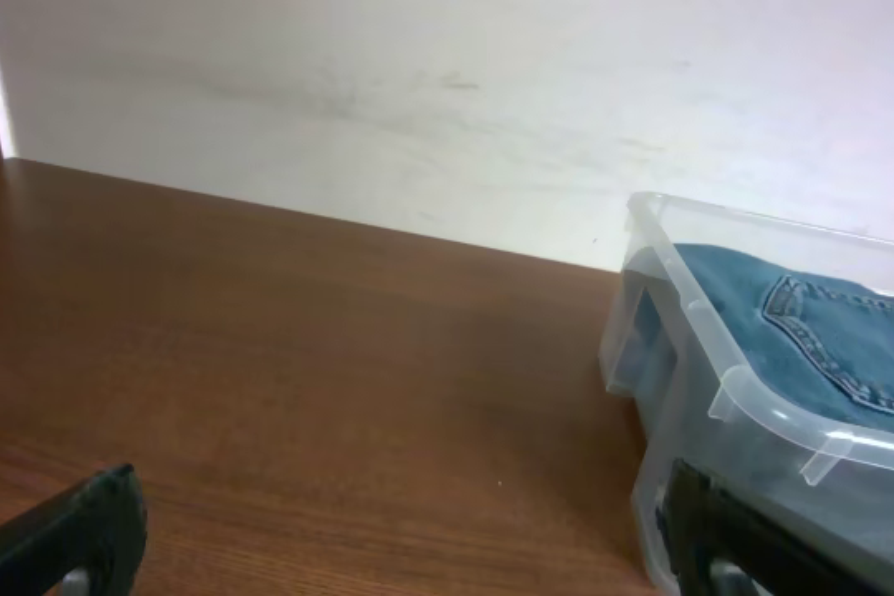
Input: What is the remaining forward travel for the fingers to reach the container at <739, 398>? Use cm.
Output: 10.2 centimeters
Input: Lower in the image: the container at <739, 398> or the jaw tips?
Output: the jaw tips
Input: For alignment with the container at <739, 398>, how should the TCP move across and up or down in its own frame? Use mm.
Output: 131 millimeters to the right, then 56 millimeters down
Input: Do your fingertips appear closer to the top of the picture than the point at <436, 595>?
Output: yes
